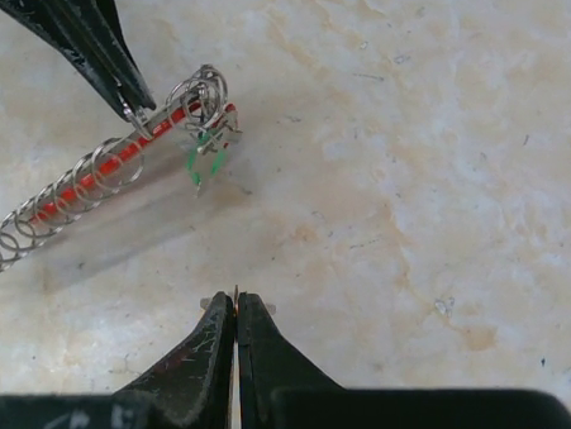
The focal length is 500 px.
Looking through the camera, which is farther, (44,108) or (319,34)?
(319,34)

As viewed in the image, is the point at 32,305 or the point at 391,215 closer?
the point at 32,305

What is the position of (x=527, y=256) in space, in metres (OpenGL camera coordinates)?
(0.140, -0.025, -0.295)

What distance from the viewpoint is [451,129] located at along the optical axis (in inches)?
12.25

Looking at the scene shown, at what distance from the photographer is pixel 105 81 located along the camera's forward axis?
0.167 metres

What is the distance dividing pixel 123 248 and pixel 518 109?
0.833ft

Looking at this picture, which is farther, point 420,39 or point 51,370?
point 420,39

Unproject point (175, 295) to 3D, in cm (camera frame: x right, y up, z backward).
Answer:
(-6.0, -4.4, -26.6)

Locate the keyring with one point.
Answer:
(77,190)

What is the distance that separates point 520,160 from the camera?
31.1 cm

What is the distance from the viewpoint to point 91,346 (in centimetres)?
25.5

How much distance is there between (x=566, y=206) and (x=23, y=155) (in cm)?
32.1

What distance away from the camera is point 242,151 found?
29.3cm

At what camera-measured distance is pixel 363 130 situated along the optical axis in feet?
0.999

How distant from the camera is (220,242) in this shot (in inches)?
10.90

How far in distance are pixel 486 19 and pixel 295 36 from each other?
0.126 meters

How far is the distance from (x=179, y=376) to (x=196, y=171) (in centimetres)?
21.2

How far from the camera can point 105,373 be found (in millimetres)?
252
